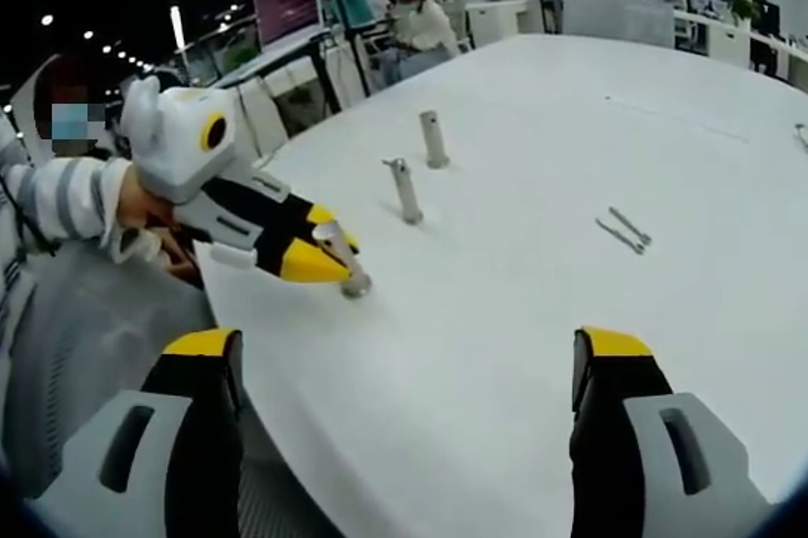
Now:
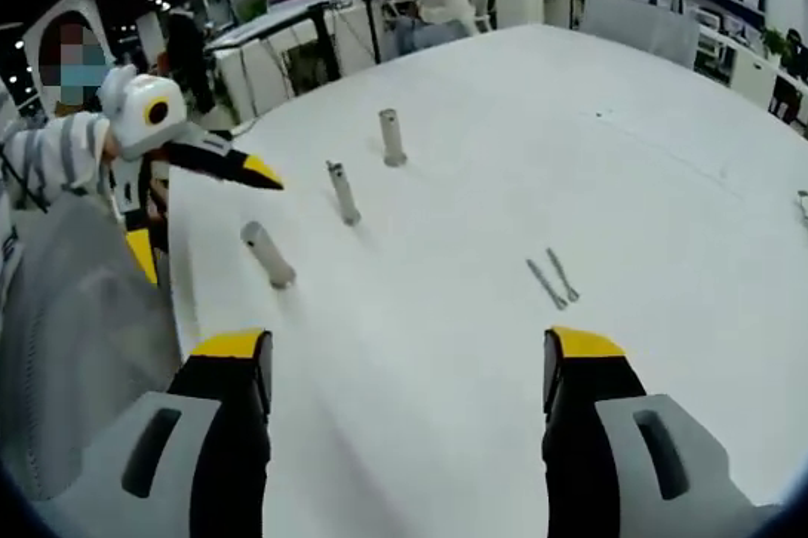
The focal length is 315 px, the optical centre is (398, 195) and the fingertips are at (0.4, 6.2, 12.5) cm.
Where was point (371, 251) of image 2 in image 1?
[440, 244]
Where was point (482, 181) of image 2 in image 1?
[527, 167]
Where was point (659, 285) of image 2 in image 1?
[709, 219]
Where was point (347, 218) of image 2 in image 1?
[409, 219]
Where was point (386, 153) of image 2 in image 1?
[428, 156]
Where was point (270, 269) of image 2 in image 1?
[344, 278]
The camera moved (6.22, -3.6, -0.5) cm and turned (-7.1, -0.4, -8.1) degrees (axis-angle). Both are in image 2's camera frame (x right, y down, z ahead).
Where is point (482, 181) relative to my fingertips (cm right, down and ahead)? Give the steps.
In image 1: (527, 167)
Lens distortion: too large to triangulate
Depth ~ 32.2 cm
Right of the camera ~ 8.9 cm
Down from the camera ~ -1.4 cm
Offset = (right, down, depth) - fingertips = (8.9, -1.4, 32.2) - (0.4, 6.2, 12.5) = (8.5, -7.6, 19.7) cm
Would closing now pinch that exact spot? no
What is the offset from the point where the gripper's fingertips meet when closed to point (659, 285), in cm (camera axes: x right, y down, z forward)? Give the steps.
In image 1: (709, 219)
Lens distortion: noticeable, but triangulation still works here
Without the rotation = (709, 219) rotated by (7.1, 0.4, 8.1) degrees = (706, 224)
Shift in y = 224 - 285 = -61 px
Pixels from centre = 224 - 195 = 29 px
Depth = (focal length * move down - pixels from centre * move ahead) / shift = (315 * (-3.6) - 29 * (-0.5)) / (-61) = (-1134 - (-14.5)) / (-61) = -1119.5 / (-61) = 18.4 cm
Right of the camera ~ 21.4 cm
Down from the camera ~ 7.4 cm
Offset = (right, down, depth) - fingertips = (21.4, 7.4, 18.4) - (0.4, 6.2, 12.5) = (21.0, 1.2, 5.9) cm
Would closing now pinch that exact spot? no
